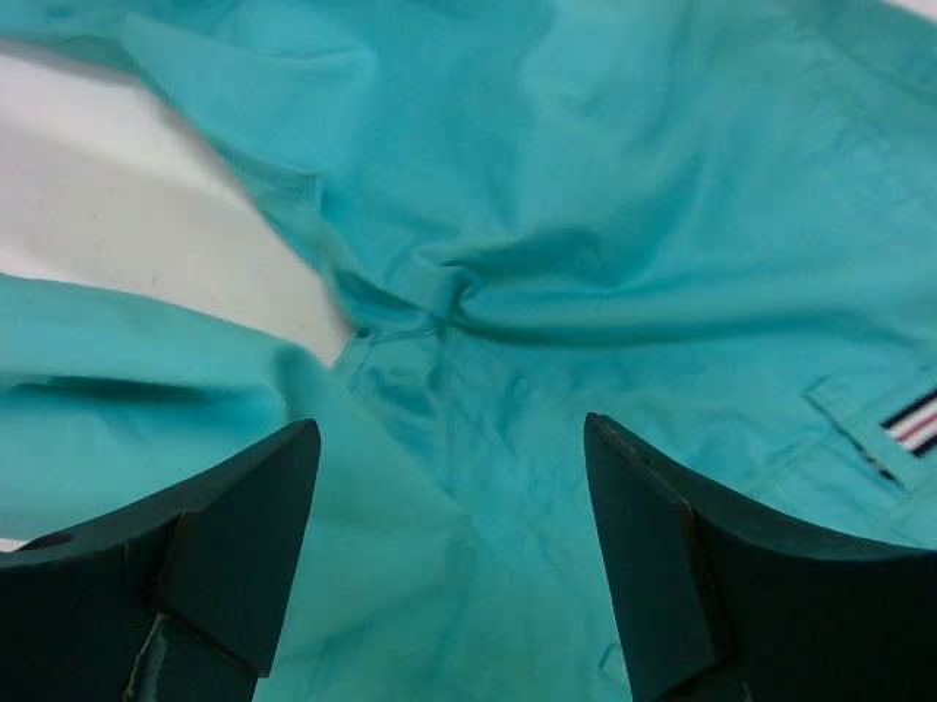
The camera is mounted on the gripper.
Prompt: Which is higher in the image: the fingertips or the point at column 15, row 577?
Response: The fingertips

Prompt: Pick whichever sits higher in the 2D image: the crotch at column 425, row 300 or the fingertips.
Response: The crotch at column 425, row 300

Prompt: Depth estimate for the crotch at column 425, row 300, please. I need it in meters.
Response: 0.270 m

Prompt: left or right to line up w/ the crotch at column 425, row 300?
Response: Left

